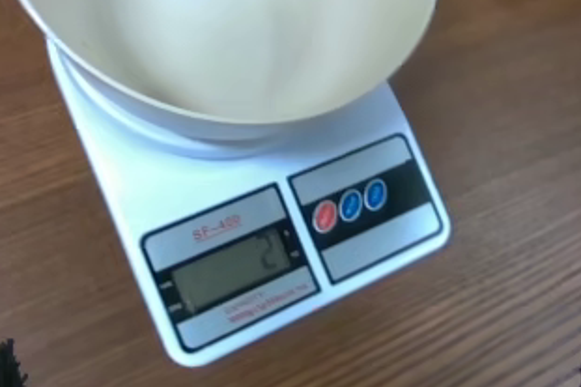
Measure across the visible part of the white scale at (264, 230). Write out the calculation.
Real size: about 14.9 cm
Opposite edges: (111, 211), (391, 92)
Apparent size = sqrt((391 - 111)^2 + (211 - 92)^2) = 304 px
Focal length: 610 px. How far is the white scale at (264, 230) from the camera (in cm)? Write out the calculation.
Distance from the camera = focal length * real size / apparent size = 610 * 14.9 / 304 = 29.9 cm
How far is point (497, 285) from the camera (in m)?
0.324
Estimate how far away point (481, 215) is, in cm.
33.3
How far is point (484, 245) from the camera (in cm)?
32.9
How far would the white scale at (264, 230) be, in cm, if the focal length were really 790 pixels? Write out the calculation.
Distance from the camera = focal length * real size / apparent size = 790 * 14.9 / 304 = 38.7 cm
